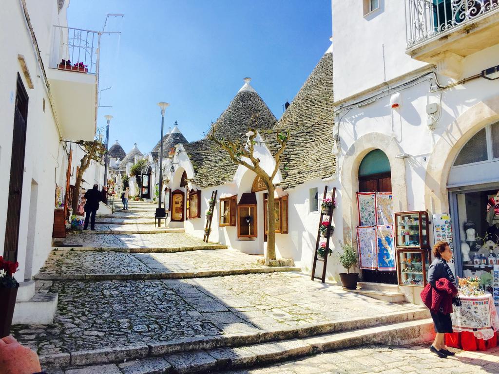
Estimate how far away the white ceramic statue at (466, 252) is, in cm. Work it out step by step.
Edge pixels: (464, 241), (467, 261)
Physical size ≈ 33.1 cm
Size in the image = √((467 - 464)² + (261 - 241)²) = 20 px
Focal length ≈ 390 px
Depth = focal length · physical size / size in the image = 390 · 33.1 / 20 = 645.5 cm
